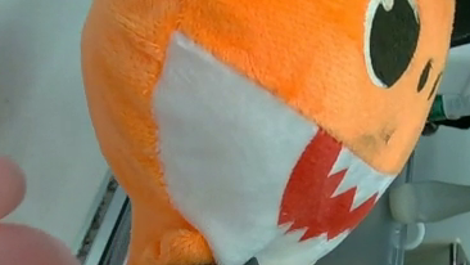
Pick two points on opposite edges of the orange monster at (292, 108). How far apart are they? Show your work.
Real size ≈ 8.5 cm
Edges: (92, 122), (431, 100)
Size in pixels = √((431 - 92)² + (122 - 100)²) = 340 px
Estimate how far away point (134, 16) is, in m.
0.102
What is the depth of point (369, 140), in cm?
11.9
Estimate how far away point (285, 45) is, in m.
0.102
